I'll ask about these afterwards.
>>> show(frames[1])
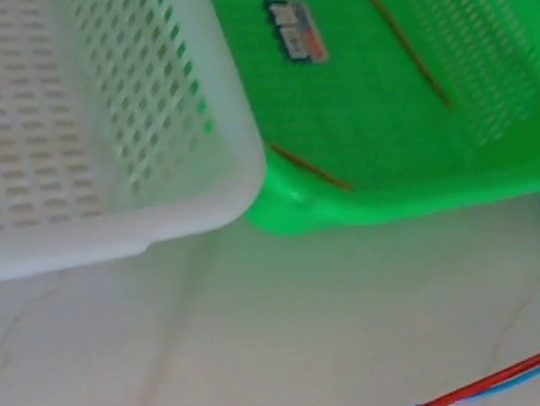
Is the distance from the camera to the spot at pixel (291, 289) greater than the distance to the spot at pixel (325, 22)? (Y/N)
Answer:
N
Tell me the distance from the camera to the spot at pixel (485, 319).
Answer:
Somewhere near 42.1 centimeters.
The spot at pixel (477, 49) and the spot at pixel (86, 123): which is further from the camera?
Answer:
The spot at pixel (477, 49) is further.
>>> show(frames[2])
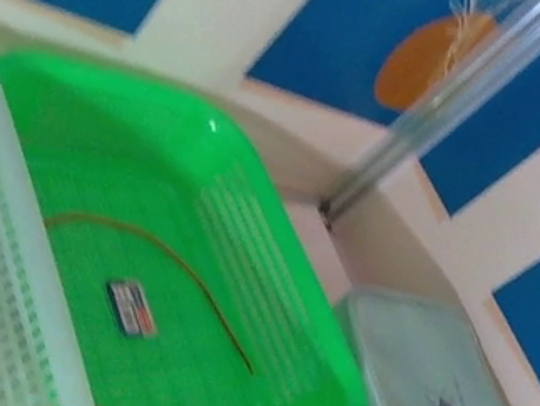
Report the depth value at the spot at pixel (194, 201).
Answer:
It's roughly 69.9 centimeters from the lens.
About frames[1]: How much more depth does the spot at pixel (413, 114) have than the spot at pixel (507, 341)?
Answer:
by 6.4 centimeters
